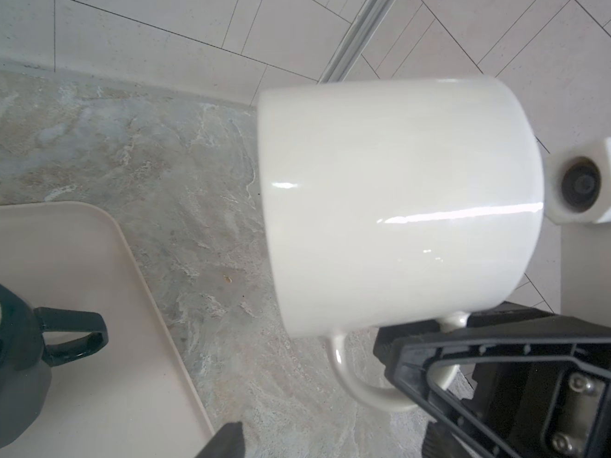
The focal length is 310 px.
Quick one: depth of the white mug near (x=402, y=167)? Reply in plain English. 8.7 cm, roughly.
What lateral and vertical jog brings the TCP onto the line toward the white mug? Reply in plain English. 1.8 cm to the right and 6.9 cm up to line up with the white mug.
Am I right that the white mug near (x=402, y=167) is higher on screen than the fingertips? Yes.
